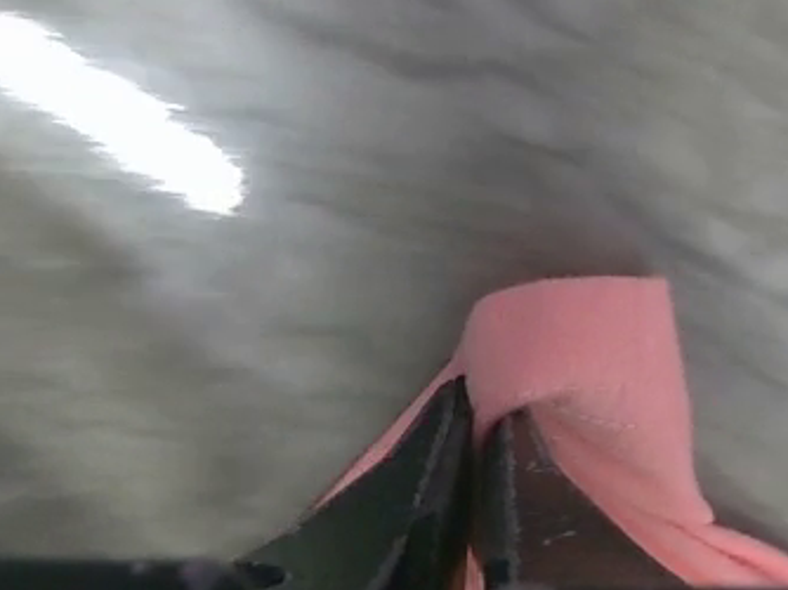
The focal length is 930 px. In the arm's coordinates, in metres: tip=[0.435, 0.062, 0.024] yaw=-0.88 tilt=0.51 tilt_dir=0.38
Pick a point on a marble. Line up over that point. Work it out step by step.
Marble: pixel (206, 55)
Going straight down, the gripper lands at: (476, 379)
Offset right in the picture ≈ -0.039 m
Offset up in the picture ≈ 0.055 m
Picture right, in the arm's axes = (cos(yaw), sin(yaw)) = (cos(-0.88), sin(-0.88)) = (0.637, -0.771)
Picture up, in the arm's axes = (-sin(yaw), cos(yaw)) = (0.771, 0.637)
Move = offset right × picture right + offset up × picture up = -0.039 × (0.637, -0.771) + 0.055 × (0.771, 0.637) = (0.018, 0.065) m
Target = tip + move = (0.435, 0.062) + (0.018, 0.065) = (0.453, 0.127) m
Length of the move = √(0.018² + 0.065²) = 0.067 m
Already lined up (within 0.02 m)? 0.067 ≥ 0.02, so no
